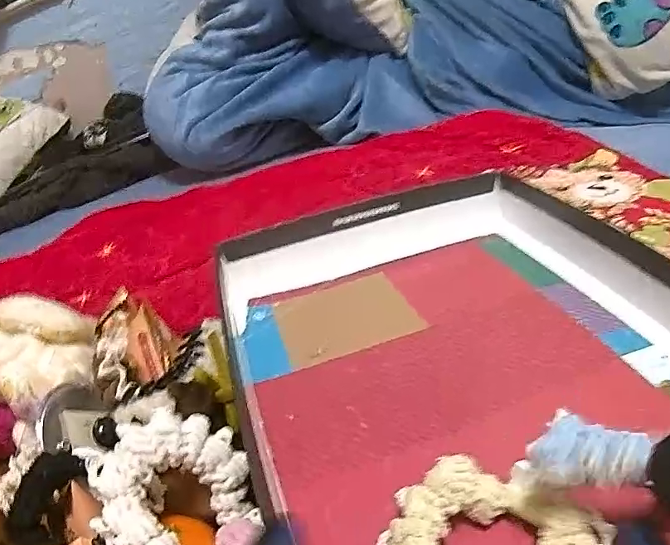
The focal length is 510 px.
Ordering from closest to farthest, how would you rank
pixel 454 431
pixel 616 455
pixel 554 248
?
pixel 616 455 < pixel 454 431 < pixel 554 248

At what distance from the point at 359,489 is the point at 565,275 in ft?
0.60

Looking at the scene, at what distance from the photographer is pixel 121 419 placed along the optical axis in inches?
6.56

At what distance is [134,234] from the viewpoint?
513mm

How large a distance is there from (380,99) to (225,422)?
0.62 m

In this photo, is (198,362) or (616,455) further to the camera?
(198,362)

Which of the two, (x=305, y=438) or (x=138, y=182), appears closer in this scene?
(x=305, y=438)

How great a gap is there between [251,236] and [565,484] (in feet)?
0.84

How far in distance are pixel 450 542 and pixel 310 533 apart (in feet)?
0.16

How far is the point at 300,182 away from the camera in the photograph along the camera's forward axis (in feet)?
1.80

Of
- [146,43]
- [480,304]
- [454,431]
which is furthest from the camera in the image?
[146,43]

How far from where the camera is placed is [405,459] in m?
0.18

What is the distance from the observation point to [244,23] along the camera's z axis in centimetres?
68.7

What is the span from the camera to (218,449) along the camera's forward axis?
157 mm

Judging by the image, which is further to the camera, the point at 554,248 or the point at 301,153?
the point at 301,153

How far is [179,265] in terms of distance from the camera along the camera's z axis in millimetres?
427

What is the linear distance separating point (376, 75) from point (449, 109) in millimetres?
125

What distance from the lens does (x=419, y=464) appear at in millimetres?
176

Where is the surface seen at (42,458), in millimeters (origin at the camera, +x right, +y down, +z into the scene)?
(-110, 57, 154)

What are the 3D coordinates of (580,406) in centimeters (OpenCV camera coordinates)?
(9.9, 5.3, 18.3)

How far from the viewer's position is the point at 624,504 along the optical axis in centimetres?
12.9

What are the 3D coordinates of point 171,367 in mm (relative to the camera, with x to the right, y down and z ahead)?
(-80, 41, 235)

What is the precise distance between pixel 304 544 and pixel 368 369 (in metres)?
0.10
